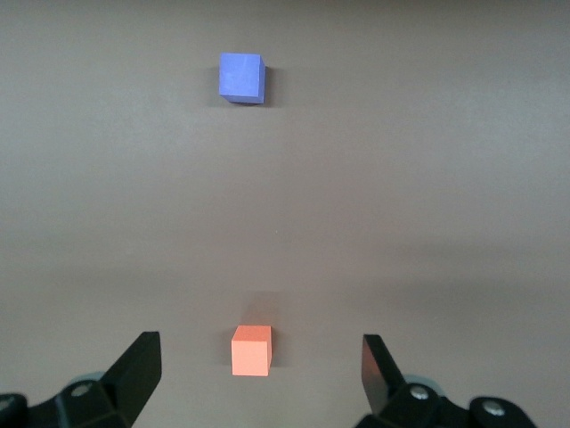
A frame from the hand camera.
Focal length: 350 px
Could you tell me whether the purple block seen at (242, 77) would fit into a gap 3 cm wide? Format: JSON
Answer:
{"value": false}
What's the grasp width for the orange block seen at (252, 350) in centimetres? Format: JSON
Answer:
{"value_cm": 6.9}
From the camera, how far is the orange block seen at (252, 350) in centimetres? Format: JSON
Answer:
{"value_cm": 57.5}
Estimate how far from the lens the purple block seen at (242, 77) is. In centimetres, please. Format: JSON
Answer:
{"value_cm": 51.0}
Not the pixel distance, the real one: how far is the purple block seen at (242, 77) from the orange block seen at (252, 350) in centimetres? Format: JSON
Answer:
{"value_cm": 43.6}
